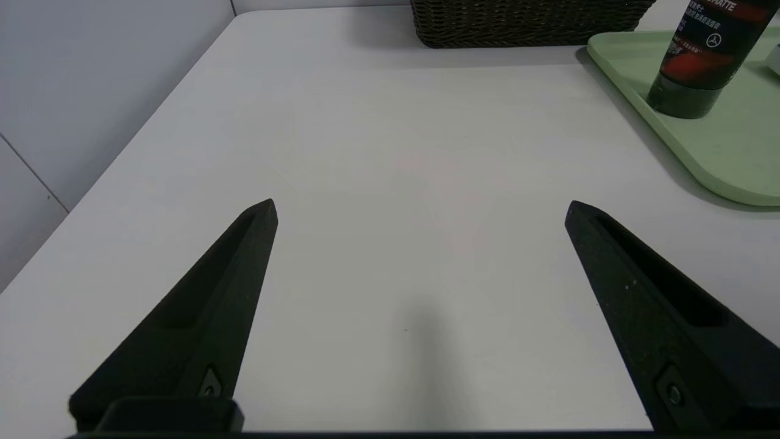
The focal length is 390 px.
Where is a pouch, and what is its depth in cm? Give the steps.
Location: (701, 58)
Edge pixels: (676, 28), (738, 69)
Size in the image = sqrt((738 - 676)**2 + (69 - 28)**2) = 74 px
Real size ~ 5.3 cm
Distance = focal length * real size / size in the image = 390 * 5.3 / 74 = 27.9 cm
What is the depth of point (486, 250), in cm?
23.1
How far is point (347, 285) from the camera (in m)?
0.217
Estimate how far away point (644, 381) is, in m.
0.086
